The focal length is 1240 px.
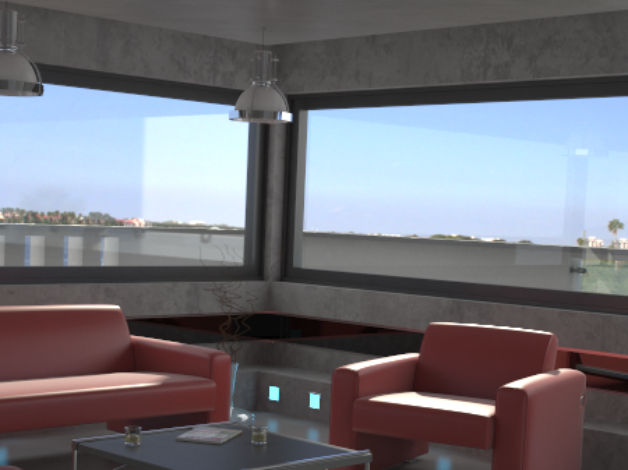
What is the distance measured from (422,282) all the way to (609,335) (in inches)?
65.1

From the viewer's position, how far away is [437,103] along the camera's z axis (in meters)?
9.02

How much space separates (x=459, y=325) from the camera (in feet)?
24.8

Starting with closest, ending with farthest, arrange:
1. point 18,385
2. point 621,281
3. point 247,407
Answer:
point 18,385
point 621,281
point 247,407

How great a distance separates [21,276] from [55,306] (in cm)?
86

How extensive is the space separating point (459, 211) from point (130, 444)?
12.8 feet

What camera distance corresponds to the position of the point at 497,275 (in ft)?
28.3

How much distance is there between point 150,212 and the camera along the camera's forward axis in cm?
925

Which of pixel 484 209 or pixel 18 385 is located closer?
pixel 18 385

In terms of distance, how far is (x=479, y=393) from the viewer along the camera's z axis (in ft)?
24.0

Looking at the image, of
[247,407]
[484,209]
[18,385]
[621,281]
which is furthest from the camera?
[247,407]

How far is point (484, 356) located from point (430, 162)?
6.99ft

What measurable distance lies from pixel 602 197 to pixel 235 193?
3.05 metres

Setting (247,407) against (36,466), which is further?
(247,407)

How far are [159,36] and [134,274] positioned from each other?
1730 mm

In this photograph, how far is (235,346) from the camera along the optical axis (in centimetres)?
971

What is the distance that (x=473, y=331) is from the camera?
748 centimetres

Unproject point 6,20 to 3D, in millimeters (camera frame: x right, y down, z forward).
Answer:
(-1561, -1085, 6322)

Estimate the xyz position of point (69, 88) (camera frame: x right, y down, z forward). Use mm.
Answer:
(-1713, -1019, 8696)

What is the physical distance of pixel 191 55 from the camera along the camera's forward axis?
30.5ft

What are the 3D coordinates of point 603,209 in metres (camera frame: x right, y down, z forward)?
(1.86, -0.16, 8.07)

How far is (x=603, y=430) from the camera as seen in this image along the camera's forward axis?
7413 millimetres
